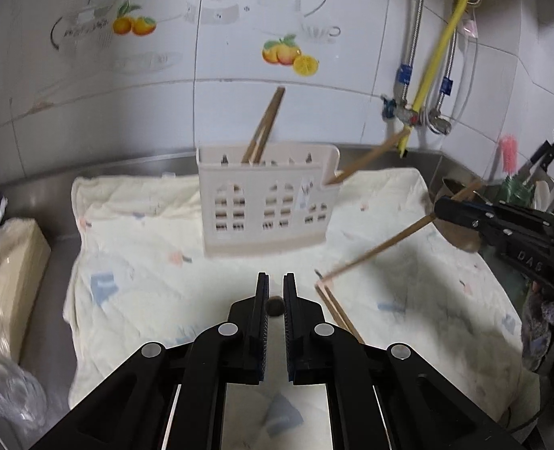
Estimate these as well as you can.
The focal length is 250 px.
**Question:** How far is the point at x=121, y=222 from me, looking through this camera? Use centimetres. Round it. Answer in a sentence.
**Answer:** The point at x=121, y=222 has a depth from the camera of 33 centimetres.

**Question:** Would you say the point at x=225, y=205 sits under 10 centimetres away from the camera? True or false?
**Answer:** false

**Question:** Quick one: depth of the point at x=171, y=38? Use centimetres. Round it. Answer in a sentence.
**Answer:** From the lens, the point at x=171, y=38 is about 25 centimetres away.

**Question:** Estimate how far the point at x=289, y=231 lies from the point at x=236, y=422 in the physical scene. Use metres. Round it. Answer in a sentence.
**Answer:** In the real scene, the point at x=236, y=422 and the point at x=289, y=231 are separated by 0.26 metres, point to point.

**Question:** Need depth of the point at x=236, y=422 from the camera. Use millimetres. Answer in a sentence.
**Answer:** Measured from the camera, the point at x=236, y=422 is 177 millimetres away.

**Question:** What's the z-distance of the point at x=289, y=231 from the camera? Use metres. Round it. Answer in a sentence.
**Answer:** Measured from the camera, the point at x=289, y=231 is 0.35 metres away.

